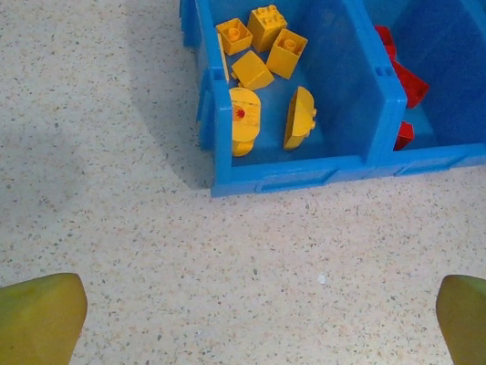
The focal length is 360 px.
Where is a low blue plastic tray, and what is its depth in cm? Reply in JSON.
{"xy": [453, 11], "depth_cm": 39.5}
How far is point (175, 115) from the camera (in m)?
0.372
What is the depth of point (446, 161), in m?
0.365
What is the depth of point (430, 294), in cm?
34.8
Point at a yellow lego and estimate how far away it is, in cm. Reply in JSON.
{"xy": [267, 22], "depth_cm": 39.9}
